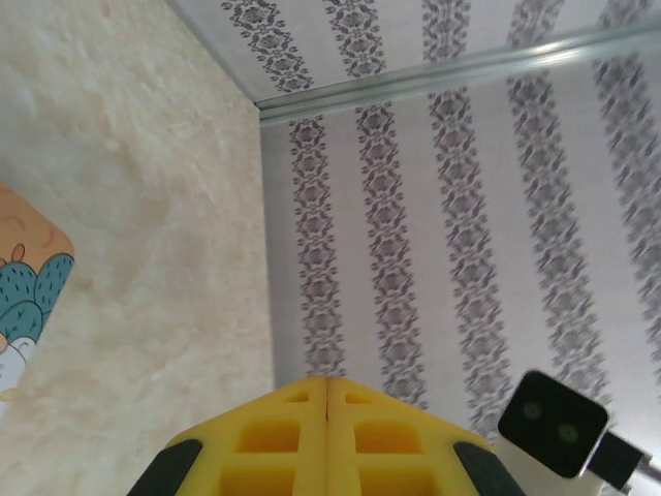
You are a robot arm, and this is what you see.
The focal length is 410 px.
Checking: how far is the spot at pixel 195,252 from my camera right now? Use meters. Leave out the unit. 0.479
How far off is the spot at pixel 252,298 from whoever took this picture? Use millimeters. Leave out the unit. 621
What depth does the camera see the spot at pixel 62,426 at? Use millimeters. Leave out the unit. 282
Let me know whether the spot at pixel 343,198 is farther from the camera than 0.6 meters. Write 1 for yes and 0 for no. 1
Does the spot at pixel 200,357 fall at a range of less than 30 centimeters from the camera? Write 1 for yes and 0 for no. 0
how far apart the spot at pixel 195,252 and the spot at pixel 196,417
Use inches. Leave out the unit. 7.3
